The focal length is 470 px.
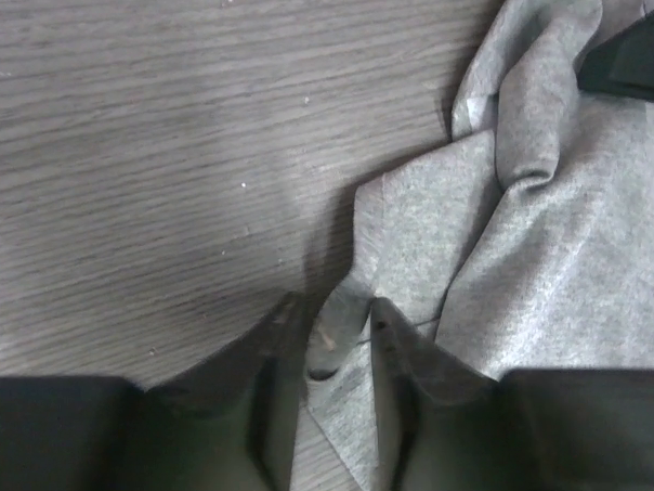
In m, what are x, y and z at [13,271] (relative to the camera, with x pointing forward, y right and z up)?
(0.123, -0.081, -0.007)

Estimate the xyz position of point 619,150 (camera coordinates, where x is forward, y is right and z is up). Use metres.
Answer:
(0.180, 0.116, 0.038)

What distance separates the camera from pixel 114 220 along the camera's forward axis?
130 millimetres

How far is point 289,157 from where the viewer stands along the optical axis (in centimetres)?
14.6

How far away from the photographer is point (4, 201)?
4.74 inches

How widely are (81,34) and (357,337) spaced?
11.7cm

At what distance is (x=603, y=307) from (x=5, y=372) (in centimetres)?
21.4

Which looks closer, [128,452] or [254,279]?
[128,452]

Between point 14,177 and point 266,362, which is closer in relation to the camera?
point 266,362

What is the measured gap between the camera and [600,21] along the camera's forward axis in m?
0.171

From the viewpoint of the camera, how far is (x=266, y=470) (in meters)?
0.079

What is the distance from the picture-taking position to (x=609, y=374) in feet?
0.112

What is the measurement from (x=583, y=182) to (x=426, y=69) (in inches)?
2.81

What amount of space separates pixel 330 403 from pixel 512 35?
0.472 feet

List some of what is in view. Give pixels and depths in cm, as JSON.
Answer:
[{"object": "grey underwear", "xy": [577, 236], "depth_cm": 16.7}]

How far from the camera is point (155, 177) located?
133mm

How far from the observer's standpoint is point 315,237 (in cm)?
15.2

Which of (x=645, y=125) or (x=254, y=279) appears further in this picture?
(x=645, y=125)
